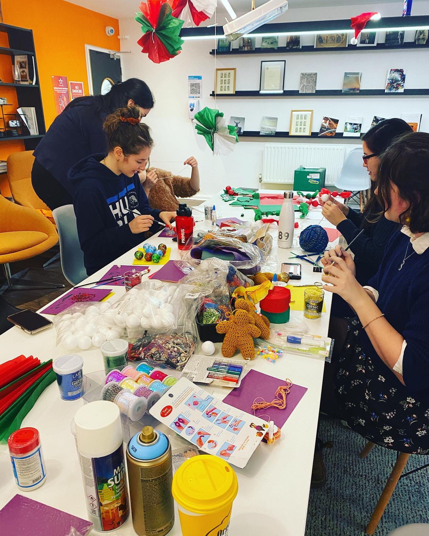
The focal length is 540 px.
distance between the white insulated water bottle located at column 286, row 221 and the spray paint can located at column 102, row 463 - 4.7 ft
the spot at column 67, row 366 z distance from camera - 4.0 ft
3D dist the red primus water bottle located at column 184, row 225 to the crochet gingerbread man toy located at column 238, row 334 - 2.6 ft
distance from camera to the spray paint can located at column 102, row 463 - 3.0 ft
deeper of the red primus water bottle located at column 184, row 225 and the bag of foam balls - the red primus water bottle
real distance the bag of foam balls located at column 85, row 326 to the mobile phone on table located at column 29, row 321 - 0.6 ft
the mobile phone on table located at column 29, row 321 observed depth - 5.0 ft
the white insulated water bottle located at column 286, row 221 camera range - 7.1 ft
